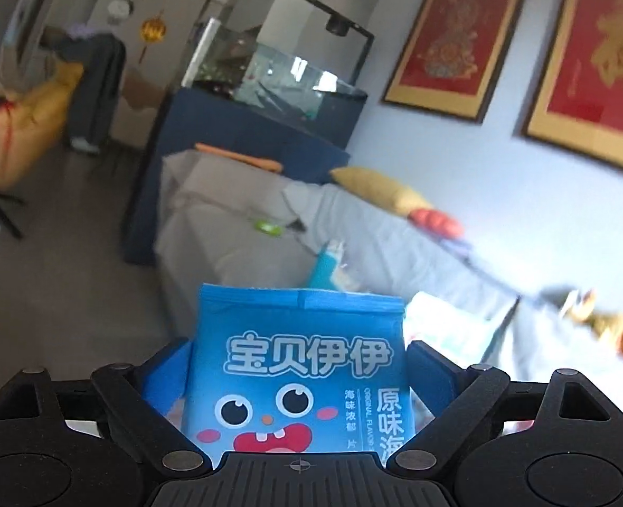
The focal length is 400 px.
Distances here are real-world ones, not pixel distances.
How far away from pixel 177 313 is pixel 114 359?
0.294 m

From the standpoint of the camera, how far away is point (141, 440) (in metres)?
0.064

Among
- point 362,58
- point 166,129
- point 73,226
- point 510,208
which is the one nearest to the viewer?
point 510,208

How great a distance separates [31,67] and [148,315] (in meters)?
4.289

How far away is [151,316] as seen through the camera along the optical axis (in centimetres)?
149.7

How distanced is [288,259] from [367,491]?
131.9 centimetres

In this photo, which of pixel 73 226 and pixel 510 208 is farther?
pixel 73 226

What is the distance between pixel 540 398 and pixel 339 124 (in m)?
2.227

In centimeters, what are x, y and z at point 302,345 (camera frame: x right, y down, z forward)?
(-0.3, 3.1, 13.0)

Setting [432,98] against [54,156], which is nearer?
[432,98]

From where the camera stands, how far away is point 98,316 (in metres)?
1.322

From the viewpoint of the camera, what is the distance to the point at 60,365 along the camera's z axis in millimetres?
1000

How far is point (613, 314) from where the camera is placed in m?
0.870

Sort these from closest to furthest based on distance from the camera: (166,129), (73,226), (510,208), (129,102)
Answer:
(510,208)
(166,129)
(73,226)
(129,102)

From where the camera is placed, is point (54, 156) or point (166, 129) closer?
point (166, 129)

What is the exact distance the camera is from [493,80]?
4.768ft

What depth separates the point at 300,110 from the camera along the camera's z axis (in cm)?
205.0

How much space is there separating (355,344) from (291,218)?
1.675 m

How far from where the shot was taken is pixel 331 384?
124 mm

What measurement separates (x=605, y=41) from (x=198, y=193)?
5.734 ft

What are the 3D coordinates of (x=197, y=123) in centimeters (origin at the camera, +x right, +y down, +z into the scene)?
(-51.8, -59.2, 169.4)

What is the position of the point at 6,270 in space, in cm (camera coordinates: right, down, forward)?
(-121.5, 7.1, 123.8)

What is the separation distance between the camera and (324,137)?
85.52 inches
